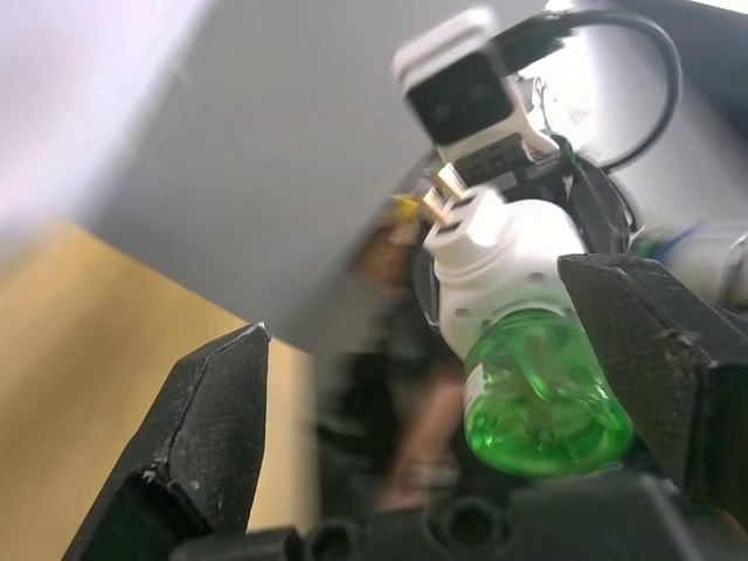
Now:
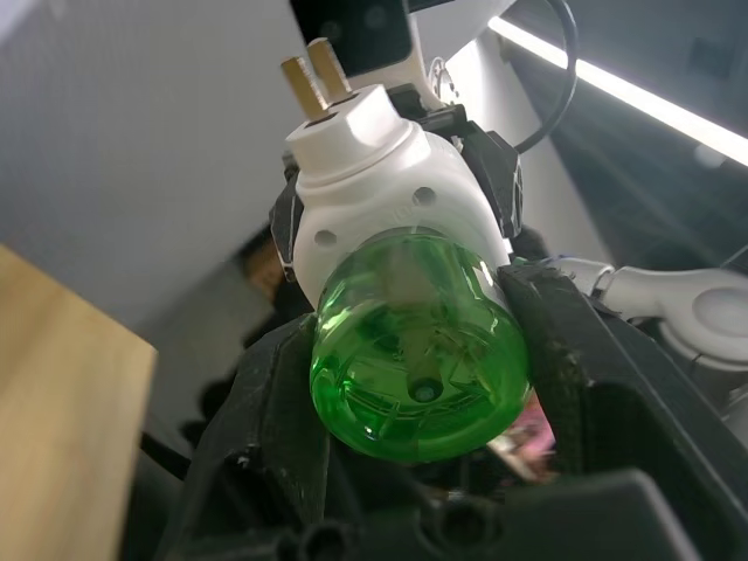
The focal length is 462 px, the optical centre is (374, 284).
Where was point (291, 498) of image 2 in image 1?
on the gripper
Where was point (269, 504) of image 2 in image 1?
on the gripper
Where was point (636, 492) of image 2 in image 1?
on the gripper
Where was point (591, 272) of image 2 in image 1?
[723, 228]
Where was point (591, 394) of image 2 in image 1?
on the gripper
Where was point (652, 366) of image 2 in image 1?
on the gripper
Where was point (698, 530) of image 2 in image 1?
on the gripper
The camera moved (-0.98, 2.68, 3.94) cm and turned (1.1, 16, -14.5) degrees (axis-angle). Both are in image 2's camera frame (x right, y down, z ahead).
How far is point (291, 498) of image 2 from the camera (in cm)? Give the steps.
Same point in image 1: it moves with the camera, so can't triangulate
Depth ≈ 7.0 cm
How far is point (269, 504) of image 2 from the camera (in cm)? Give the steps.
Same point in image 1: it moves with the camera, so can't triangulate
Depth ≈ 6.9 cm
